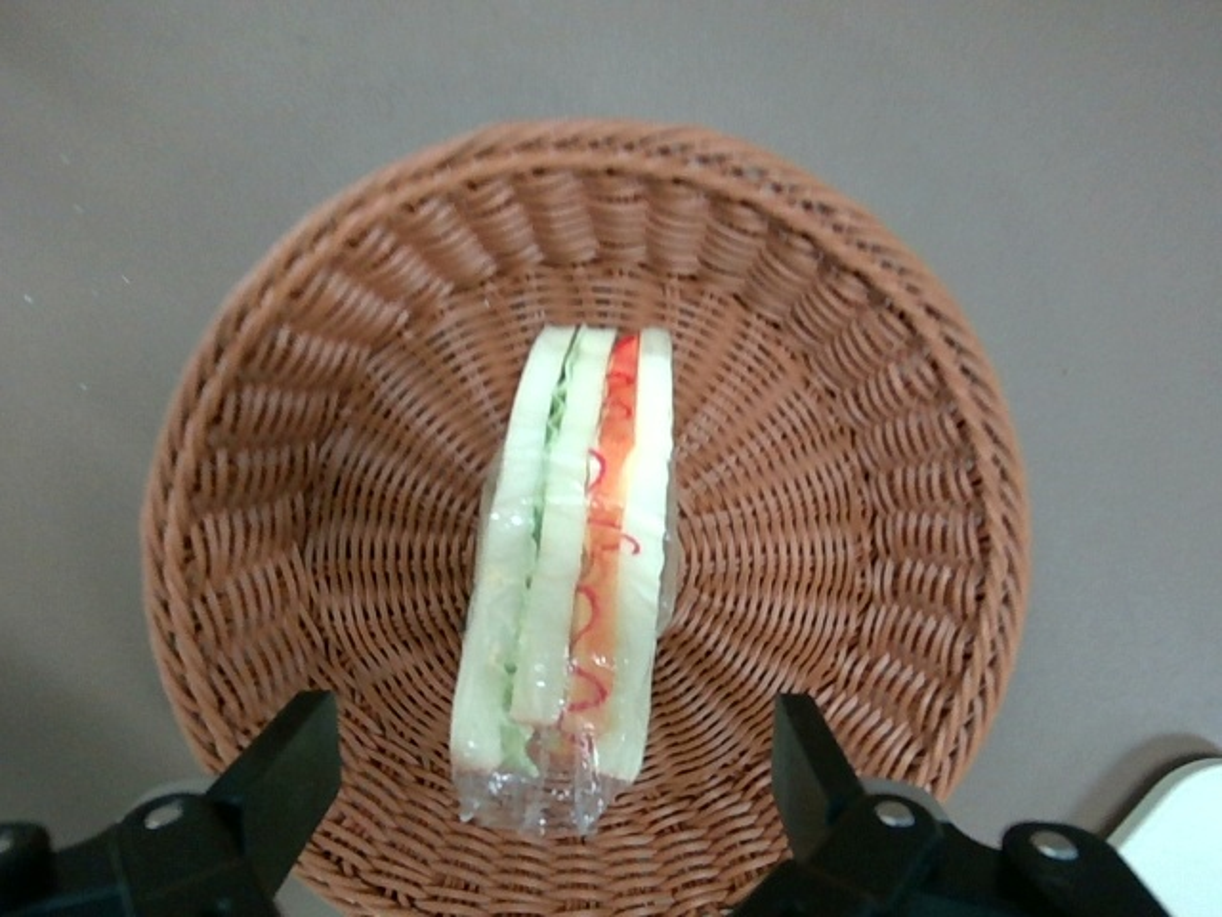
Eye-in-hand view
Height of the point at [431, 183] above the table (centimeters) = 5.7
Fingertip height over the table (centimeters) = 13.6
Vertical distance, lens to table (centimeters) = 29.2
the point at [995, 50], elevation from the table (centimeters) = 0.0
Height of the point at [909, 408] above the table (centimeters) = 3.8
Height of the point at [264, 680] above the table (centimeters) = 3.5
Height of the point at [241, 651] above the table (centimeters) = 3.8
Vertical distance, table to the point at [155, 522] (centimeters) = 5.3
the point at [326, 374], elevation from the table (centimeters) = 2.5
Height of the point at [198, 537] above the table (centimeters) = 4.8
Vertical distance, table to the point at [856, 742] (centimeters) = 3.4
